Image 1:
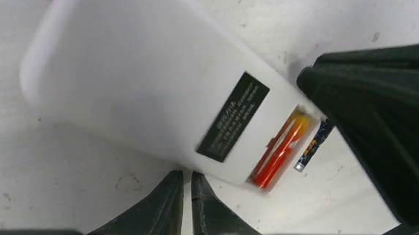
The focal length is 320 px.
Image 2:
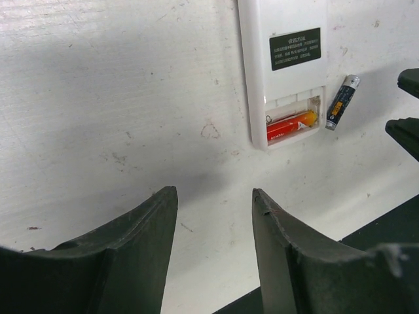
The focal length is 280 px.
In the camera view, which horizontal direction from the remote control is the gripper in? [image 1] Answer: right
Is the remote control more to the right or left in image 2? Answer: right
